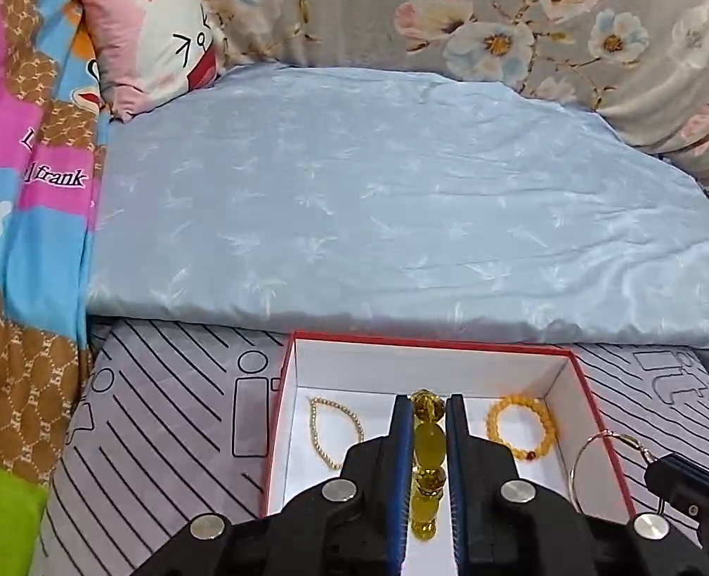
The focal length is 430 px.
Q1. Distance of the pink pillow near column 147, row 28 from camera < 130 centimetres?
A1. yes

Q2. Measure how far the pale blue quilt near column 428, row 203 and the pink pillow near column 147, row 28 are from each other.
A2. about 62.7 centimetres

Q3. Which of these two is further from the camera: point column 320, row 31, the pale blue quilt near column 428, row 203?
A3. point column 320, row 31

